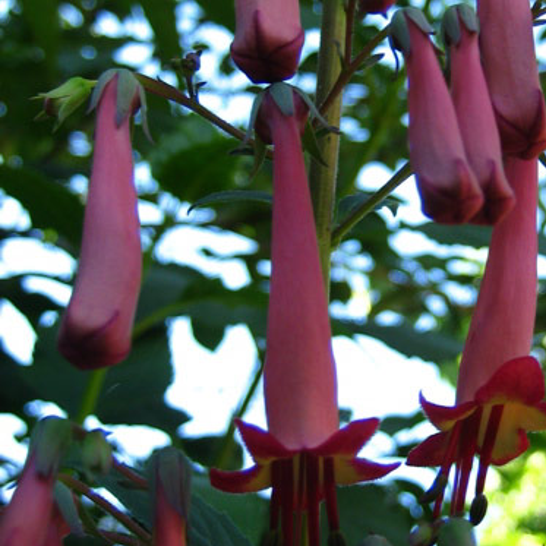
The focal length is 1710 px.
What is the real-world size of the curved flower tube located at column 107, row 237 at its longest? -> 3.1 cm
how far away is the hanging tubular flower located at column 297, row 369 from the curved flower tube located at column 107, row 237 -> 2.5 cm
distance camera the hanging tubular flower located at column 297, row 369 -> 18.2 cm
